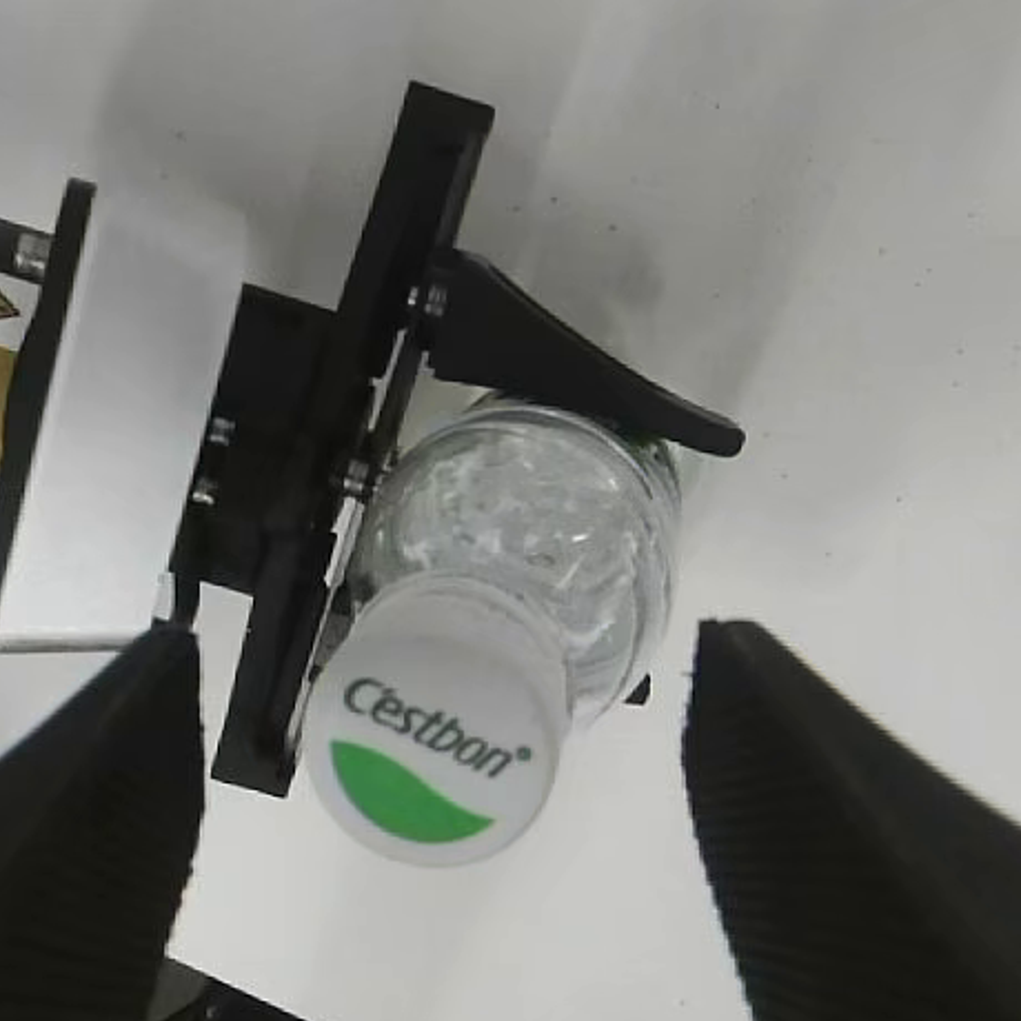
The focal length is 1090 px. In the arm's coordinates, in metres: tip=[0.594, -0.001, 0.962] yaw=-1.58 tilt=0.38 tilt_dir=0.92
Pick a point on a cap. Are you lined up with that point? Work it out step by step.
Cap: at (433, 749)
Going straight down, the gripper lands at: (452, 698)
Offset right in the image ≈ -0.002 m
Offset up in the image ≈ -0.006 m
Image right, in the arm's axes = (cos(yaw), sin(yaw)) = (cos(-1.58), sin(-1.58)) = (-0.009, -1.000)
Image up, in the arm's axes = (-sin(yaw), cos(yaw)) = (1.000, -0.009)
Move = offset right × image right + offset up × image up = -0.002 × (-0.009, -1.000) + (-0.006) × (1.000, -0.009) = (-0.006, 0.002) m
Target = tip + move = (0.594, -0.001) + (-0.006, 0.002) = (0.588, 0.001) m
Length of the move = √((-0.006)² + 0.002²) = 0.006 m
Lined up (within 0.02 m)? 0.006 < 0.02, so yes
